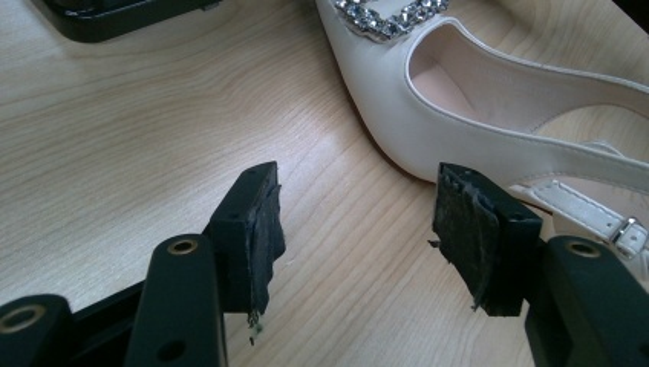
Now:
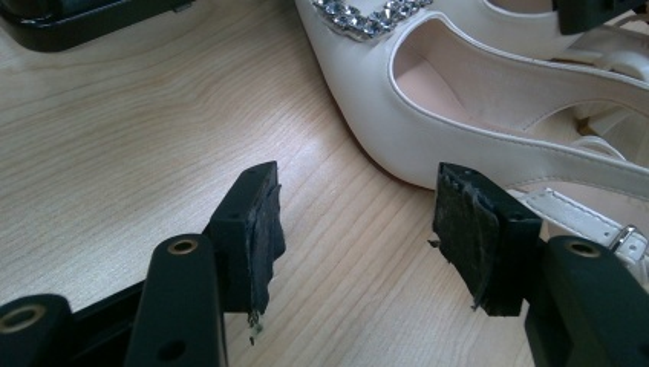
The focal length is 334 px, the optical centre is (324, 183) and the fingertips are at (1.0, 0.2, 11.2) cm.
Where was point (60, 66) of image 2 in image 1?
[98, 56]
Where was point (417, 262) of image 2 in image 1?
[425, 255]
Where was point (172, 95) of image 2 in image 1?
[199, 87]
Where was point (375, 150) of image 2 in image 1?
[389, 146]
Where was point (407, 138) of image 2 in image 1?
[421, 134]
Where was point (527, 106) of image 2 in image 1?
[534, 109]
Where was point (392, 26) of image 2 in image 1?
[409, 29]
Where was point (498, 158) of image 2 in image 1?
[507, 154]
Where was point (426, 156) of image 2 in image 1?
[438, 152]
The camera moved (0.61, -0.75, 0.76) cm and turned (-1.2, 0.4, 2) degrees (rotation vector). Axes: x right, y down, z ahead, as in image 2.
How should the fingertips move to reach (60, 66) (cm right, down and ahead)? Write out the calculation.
Same point in image 1: (98, 56)
Lens distortion: small
Corrected for the turn = (98, 56) rotated by (1.2, -0.4, -2) degrees = (88, 55)
Disparity in x = 88 - 60 = 28 px
Pixels from centre = 88 - 324 = -236 px
Depth = (focal length * move right - pixels from centre * move ahead) / disparity = (334 * 0.61 - (-236) * 0.76) / 28 = (203.74 - (-179.36)) / 28 = 383.1 / 28 = 13.7 cm
Right of the camera: about -11.0 cm
Down from the camera: about -4.9 cm
Offset = (right, down, depth) - fingertips = (-11.0, -4.9, 13.7) - (1.0, 0.2, 11.2) = (-12.0, -5.1, 2.5) cm
Between the fingers? no
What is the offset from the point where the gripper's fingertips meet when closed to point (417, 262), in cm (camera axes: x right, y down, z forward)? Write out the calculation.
Same point in image 1: (425, 255)
Lens distortion: small
Corrected for the turn = (425, 255) rotated by (1.2, -0.4, -2) degrees = (424, 244)
Disparity in y = 244 - 262 = -18 px
Pixels from centre = 244 - 183 = 61 px
Depth = (focal length * move down - pixels from centre * move ahead) / disparity = (334 * (-0.75) - 61 * 0.76) / (-18) = (-250.5 - 46.36) / (-18) = -296.86 / (-18) = 16.5 cm
Right of the camera = (x - centre x) * depth / focal length = (417 - 324) * 16.5 / 334 = 4.6 cm
Down from the camera = (y - centre y) * depth / focal length = (262 - 183) * 16.5 / 334 = 3.9 cm
Offset = (right, down, depth) - fingertips = (4.6, 3.9, 16.5) - (1.0, 0.2, 11.2) = (3.6, 3.7, 5.3) cm
Between the fingers? no
